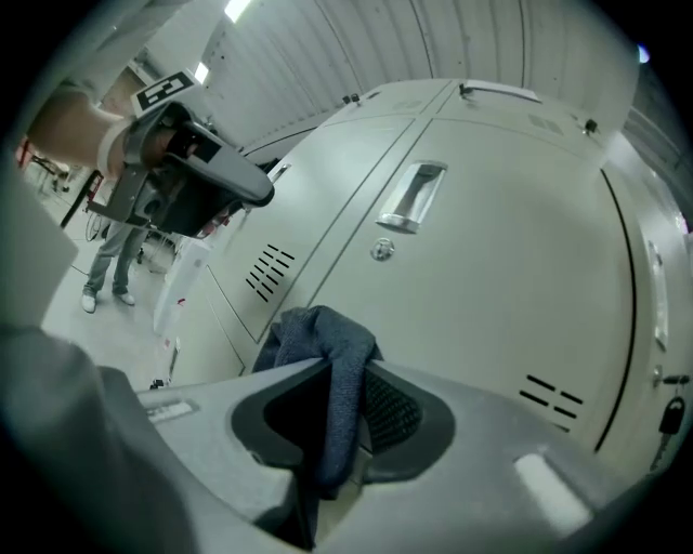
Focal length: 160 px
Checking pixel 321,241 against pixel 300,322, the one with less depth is pixel 300,322.
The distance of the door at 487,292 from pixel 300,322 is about 14.0 cm.
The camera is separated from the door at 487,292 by 9.5 cm.
